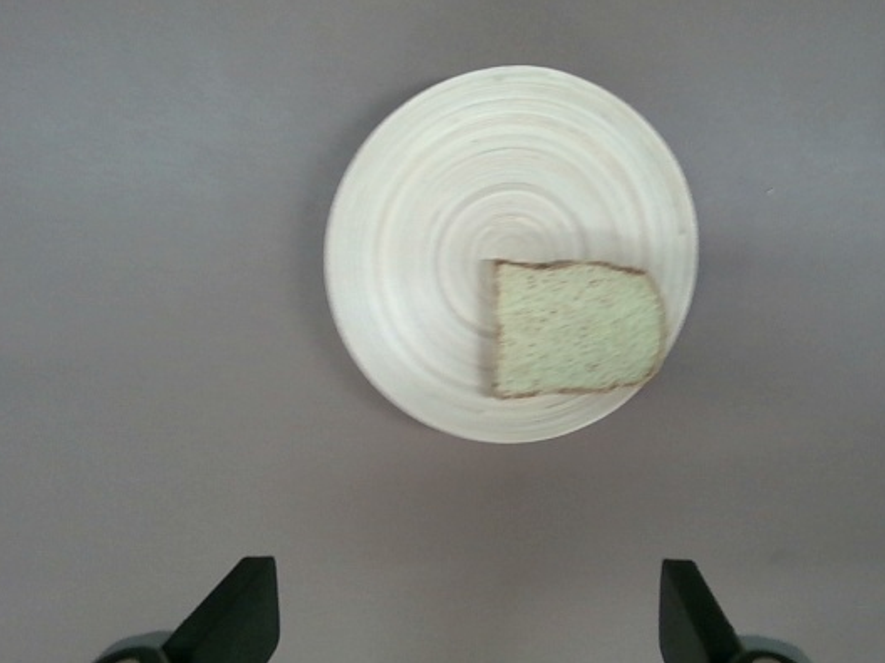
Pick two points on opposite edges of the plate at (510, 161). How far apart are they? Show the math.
True span ≈ 30.6 cm
Opposite edges: (397, 406), (623, 102)
Span in the image = √((623 − 397)² + (406 − 102)²) = 379 px
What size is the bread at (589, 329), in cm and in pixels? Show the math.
True span ≈ 14.0 cm
Opposite edges: (496, 328), (663, 331)
Span in the image = √((663 − 496)² + (331 − 328)²) = 167 px
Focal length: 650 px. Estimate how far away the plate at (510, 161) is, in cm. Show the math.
Depth = focal length × true span / span in the image = 650 × 30.6 / 379 = 52.5 cm
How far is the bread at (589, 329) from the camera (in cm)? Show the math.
Depth = focal length × true span / span in the image = 650 × 14.0 / 167 = 54.5 cm
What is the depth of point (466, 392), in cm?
56.3
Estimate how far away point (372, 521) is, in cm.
59.5
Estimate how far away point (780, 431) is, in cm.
64.8
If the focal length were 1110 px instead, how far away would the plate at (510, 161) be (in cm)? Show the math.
Depth = focal length × true span / span in the image = 1110 × 30.6 / 379 = 89.6 cm
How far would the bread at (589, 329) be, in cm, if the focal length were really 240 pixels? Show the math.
Depth = focal length × true span / span in the image = 240 × 14.0 / 167 = 20.1 cm
